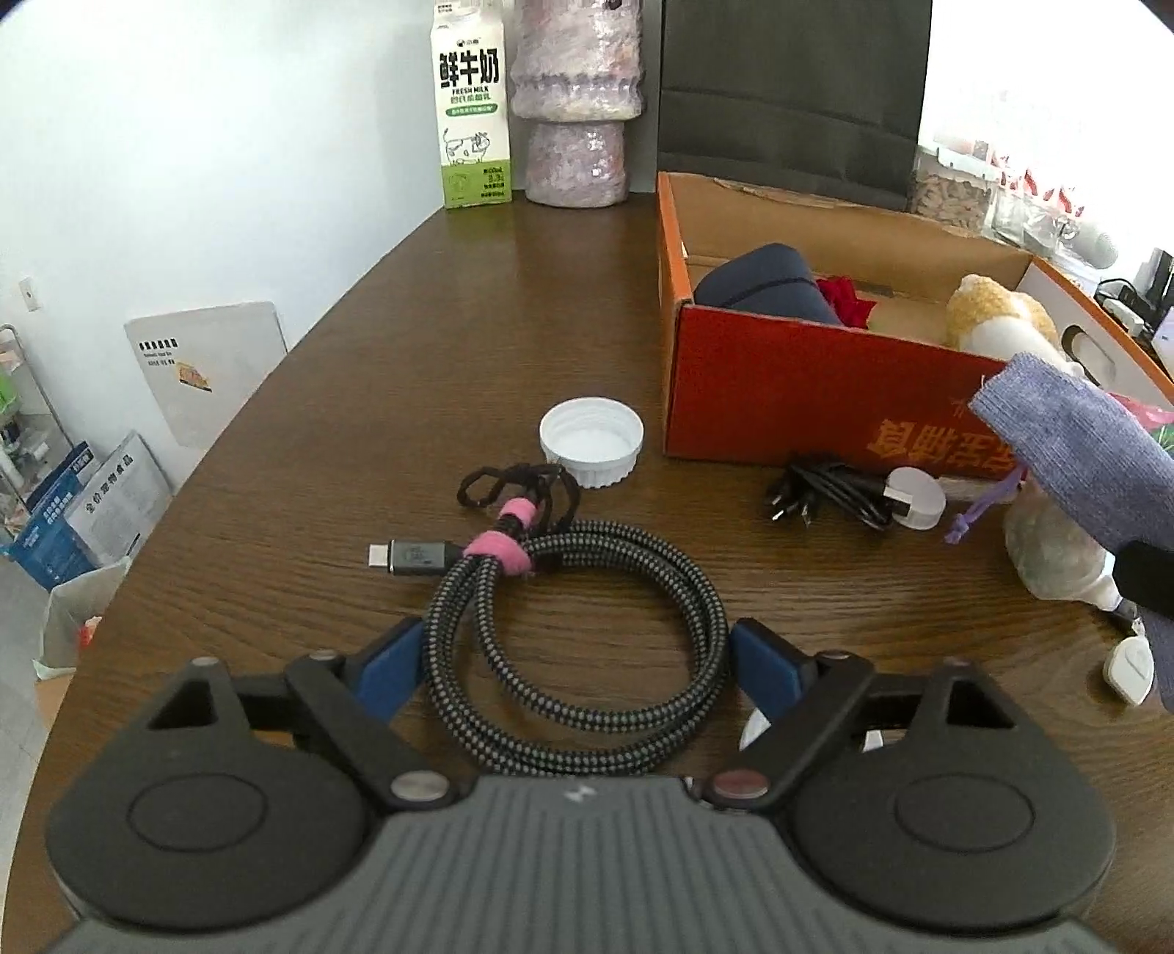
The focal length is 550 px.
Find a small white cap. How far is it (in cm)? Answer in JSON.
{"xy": [588, 435], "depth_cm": 21.6}
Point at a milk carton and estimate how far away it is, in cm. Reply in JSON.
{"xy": [467, 28], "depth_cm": 38.0}
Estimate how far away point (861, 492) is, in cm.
19.5
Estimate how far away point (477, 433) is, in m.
0.245
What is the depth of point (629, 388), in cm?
26.8
